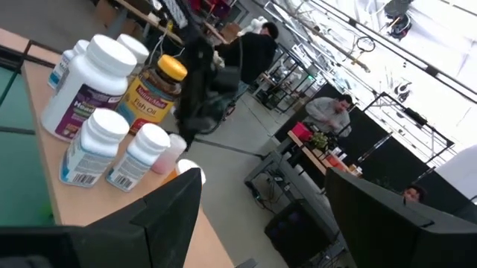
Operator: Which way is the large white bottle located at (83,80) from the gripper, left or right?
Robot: left
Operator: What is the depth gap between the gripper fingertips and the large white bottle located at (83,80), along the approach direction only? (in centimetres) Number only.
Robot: 17.2
